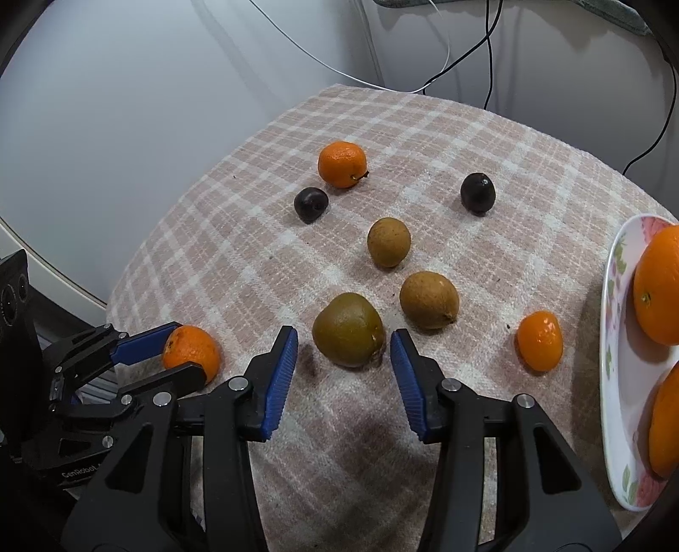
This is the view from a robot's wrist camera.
Suppose the small oval orange fruit at (x=539, y=346) and the round brown-green fruit at (x=348, y=329) swapped spots. In the image, which side of the round brown-green fruit at (x=348, y=329) would the small oval orange fruit at (x=539, y=346) then be on: left or right?
A: right
B: left
=> B
Suppose a fan blew on the small oval orange fruit at (x=539, y=346) from the side that faces the centre of the picture. Which way would it get pushed, left or right?
A: left
B: right
=> B
